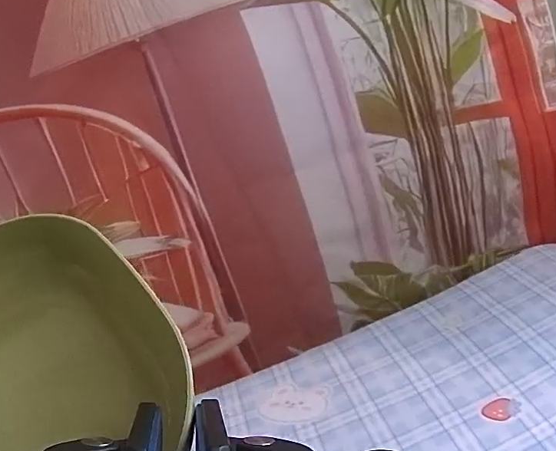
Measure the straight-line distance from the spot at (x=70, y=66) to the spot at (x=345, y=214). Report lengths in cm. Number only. 35.2
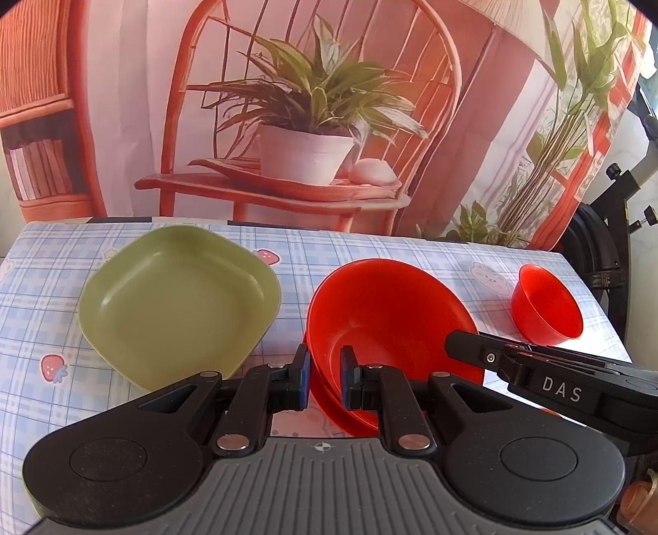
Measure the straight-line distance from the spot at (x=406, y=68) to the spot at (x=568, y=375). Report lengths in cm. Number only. 41.0
